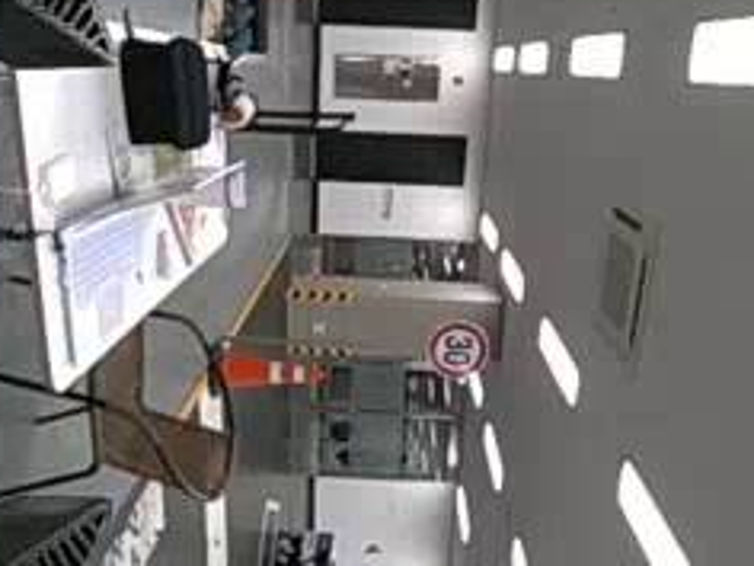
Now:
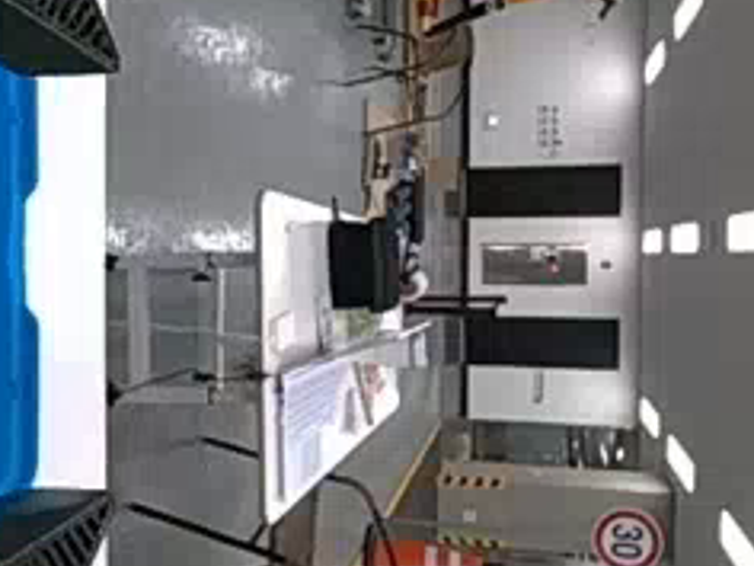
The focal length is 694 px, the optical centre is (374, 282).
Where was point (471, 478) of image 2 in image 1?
[319, 292]
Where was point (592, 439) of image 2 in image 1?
[437, 252]
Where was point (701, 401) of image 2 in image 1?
[534, 219]
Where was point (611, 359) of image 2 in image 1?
[458, 177]
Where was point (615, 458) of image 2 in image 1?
[456, 269]
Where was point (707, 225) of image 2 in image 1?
[555, 46]
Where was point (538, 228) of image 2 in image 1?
[392, 39]
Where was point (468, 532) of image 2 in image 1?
[316, 343]
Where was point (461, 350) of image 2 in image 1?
[312, 166]
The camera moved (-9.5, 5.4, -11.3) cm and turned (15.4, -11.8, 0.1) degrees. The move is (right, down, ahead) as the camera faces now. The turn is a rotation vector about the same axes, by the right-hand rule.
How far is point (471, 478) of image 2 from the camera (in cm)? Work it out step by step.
Match in image 1: (319, 292)
Lens distortion: small
With the camera's turn undone = (319, 292) rotated by (-15.4, 11.8, -0.1) degrees = (464, 485)
Disparity in x = 464 - 471 = -7 px, too small to triangulate
Depth by eye ≈ 823.9 cm
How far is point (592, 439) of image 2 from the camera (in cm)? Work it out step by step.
Match in image 1: (437, 252)
Lens distortion: small
With the camera's turn undone = (437, 252) rotated by (-15.4, 11.8, -0.1) degrees = (591, 444)
Disparity in y = 444 - 439 = 5 px, too small to triangulate
Depth by eye ≈ 926.5 cm
